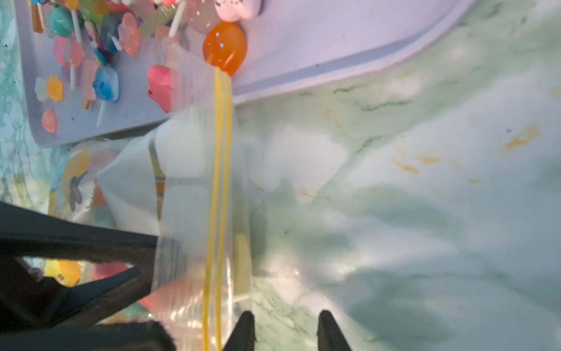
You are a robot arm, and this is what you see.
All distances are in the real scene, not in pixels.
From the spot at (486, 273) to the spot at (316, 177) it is 6.3cm.
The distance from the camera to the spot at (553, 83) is 6.8cm.
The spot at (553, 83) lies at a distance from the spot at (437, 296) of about 6.7cm.
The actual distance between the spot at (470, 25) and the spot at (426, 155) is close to 3.7cm.
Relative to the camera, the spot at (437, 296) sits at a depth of 8.5cm.
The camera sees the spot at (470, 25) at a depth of 7.7cm.
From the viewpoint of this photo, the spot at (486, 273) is 7.8cm away.
